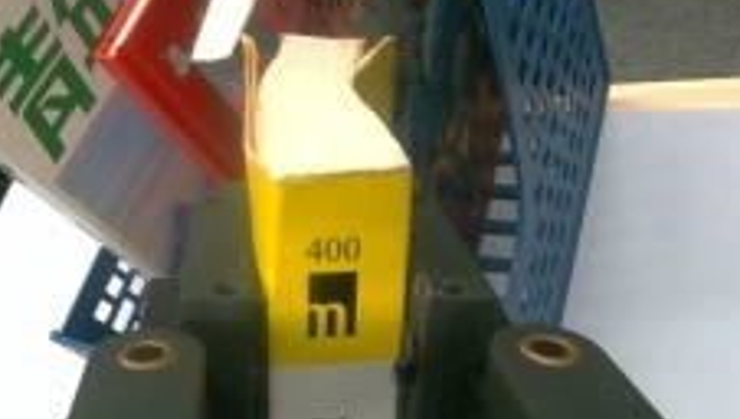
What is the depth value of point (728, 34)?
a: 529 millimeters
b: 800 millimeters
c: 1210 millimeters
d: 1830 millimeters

c

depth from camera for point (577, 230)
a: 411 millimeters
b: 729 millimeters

a

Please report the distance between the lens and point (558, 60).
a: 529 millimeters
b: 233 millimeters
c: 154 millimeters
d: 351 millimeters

d

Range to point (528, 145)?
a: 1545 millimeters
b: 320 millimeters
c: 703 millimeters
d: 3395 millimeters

b

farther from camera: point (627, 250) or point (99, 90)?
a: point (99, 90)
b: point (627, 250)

b

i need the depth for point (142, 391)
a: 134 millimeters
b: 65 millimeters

b

